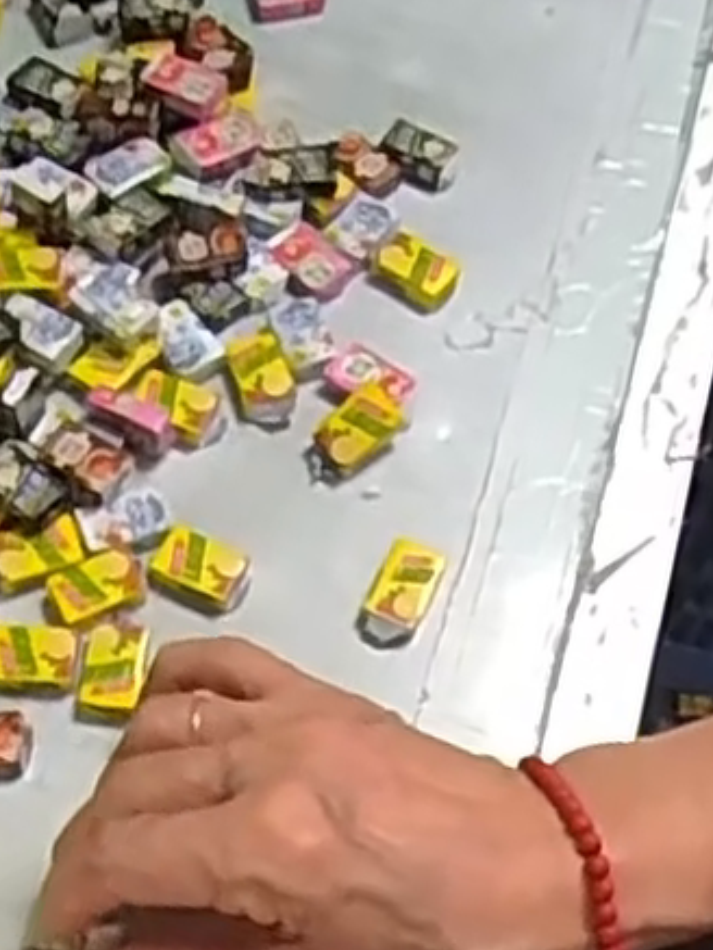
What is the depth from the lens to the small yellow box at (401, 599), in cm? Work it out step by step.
Edges: (424, 544), (377, 646)
Real span parallel to the image plane ≈ 3.2 cm
Apparent span = √((424 - 377)² + (646 - 544)²) = 112 px
Focal length ≈ 1420 px
Distance = focal length · real span / apparent span = 1420 · 3.2 / 112 = 40.6 cm
